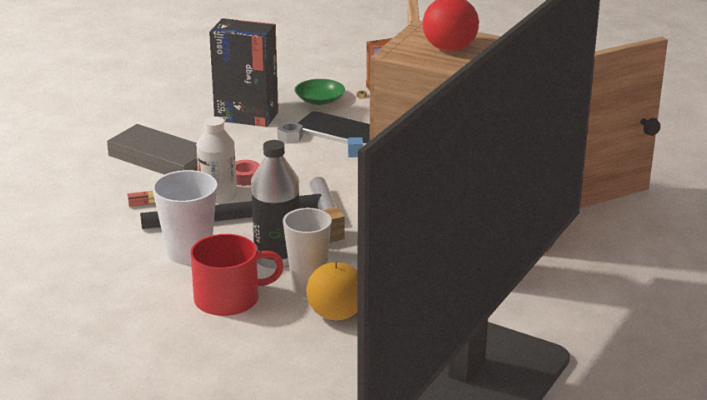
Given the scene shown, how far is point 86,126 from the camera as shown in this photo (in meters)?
2.304

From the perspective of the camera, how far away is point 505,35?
4.813 feet

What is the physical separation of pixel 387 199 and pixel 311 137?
3.216 feet

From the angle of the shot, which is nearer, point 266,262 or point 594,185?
point 266,262

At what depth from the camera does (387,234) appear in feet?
4.325

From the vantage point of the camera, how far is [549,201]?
5.695ft

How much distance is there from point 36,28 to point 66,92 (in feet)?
1.055

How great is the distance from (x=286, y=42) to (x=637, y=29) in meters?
0.704

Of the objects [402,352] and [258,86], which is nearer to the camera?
[402,352]

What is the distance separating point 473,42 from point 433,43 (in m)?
0.077

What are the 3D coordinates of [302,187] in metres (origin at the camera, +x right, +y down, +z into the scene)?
(-0.081, -0.019, 2.116)

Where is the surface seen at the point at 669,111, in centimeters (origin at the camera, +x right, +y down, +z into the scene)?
(55.8, -15.7, 235.6)

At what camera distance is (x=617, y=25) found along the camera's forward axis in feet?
8.847

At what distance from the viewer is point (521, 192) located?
1632mm

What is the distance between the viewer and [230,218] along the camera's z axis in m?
2.022

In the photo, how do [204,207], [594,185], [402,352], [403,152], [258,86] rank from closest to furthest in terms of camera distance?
[403,152], [402,352], [204,207], [594,185], [258,86]

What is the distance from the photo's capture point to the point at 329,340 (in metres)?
1.761
